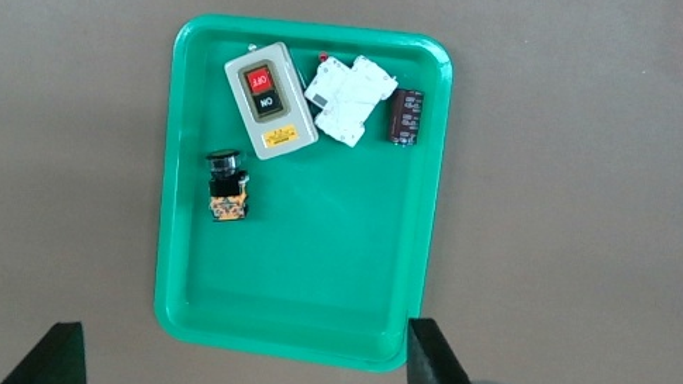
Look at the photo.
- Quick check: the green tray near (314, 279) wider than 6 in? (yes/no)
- yes
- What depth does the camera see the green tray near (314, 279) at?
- 22.0 in
